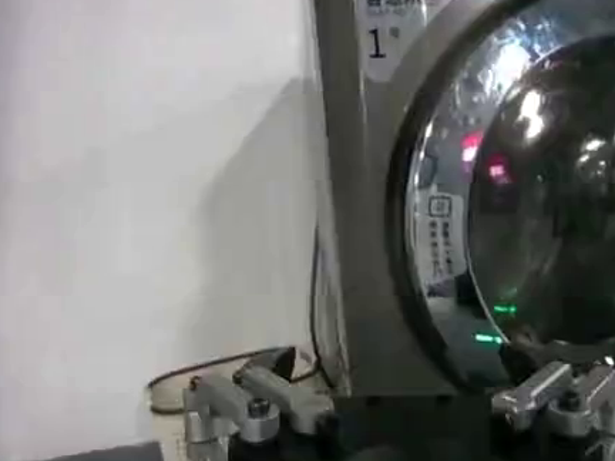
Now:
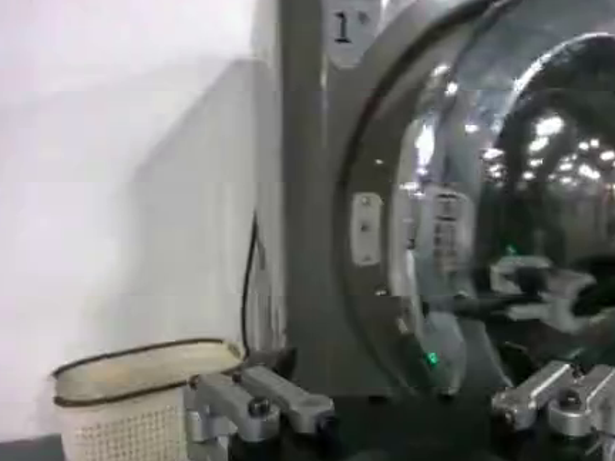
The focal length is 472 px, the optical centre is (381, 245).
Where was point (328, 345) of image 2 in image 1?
[385, 346]
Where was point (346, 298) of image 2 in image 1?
[400, 300]
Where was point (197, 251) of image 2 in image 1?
[267, 265]
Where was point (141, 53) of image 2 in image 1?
[205, 86]
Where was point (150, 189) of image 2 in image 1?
[221, 211]
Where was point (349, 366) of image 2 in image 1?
[408, 366]
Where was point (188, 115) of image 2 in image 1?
[250, 139]
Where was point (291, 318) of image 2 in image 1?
[349, 322]
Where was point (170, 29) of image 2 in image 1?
[229, 61]
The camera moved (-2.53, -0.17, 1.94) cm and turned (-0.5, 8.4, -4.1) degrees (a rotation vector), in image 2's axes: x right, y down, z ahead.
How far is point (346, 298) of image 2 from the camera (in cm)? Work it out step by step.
In image 1: (400, 300)
Lens distortion: small
Corrected for the turn = (400, 300) rotated by (0.5, -8.4, 4.1) degrees = (327, 295)
Parallax in x = 327 - 346 = -19 px
Pixels from centre = 327 - 381 = -54 px
Depth = (focal length * move right - pixels from centre * move ahead) / parallax = (472 * (-2.53) - (-54) * 1.94) / (-19) = (-1194.16 - (-104.76)) / (-19) = -1089.4 / (-19) = 57.3 cm
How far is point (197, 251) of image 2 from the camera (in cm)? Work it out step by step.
In image 1: (267, 265)
Lens distortion: small
Corrected for the turn = (267, 265) rotated by (0.5, -8.4, 4.1) degrees = (190, 251)
Parallax in x = 190 - 197 = -7 px, too small to triangulate
Depth ~ 123.8 cm
